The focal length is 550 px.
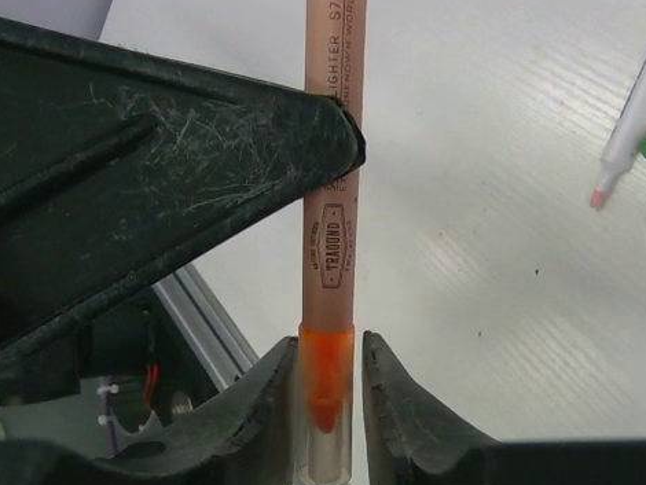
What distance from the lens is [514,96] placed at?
10.79 inches

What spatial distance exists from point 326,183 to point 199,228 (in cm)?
2.4

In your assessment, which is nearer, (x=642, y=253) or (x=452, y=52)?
(x=642, y=253)

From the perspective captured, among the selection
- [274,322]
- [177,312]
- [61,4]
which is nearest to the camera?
[274,322]

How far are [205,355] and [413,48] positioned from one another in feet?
0.88

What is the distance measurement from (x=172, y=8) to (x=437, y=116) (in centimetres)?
30.4

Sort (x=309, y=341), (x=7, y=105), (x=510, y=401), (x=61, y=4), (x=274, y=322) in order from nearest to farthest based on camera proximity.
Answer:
(x=7, y=105)
(x=309, y=341)
(x=510, y=401)
(x=274, y=322)
(x=61, y=4)

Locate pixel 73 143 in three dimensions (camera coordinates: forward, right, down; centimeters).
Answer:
(9.6, -4.3, -1.7)

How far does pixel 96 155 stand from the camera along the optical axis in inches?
3.75

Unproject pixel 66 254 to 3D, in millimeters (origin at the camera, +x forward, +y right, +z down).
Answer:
(98, -45, 2)

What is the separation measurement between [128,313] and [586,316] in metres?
0.35

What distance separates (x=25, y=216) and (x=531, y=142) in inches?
9.22

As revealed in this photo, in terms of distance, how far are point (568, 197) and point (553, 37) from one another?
7.9cm

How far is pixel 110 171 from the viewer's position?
97 millimetres

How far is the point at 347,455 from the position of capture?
0.13 metres

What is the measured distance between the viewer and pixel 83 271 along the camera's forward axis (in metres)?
0.10

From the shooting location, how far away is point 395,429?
80 millimetres

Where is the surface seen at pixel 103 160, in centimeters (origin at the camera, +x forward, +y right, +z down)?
(9.6, -3.8, -1.4)

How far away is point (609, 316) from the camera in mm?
235

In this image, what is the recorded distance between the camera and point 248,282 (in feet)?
1.32

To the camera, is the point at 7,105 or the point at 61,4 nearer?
the point at 7,105

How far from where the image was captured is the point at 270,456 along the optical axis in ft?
0.33

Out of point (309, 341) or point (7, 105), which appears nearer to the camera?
point (7, 105)
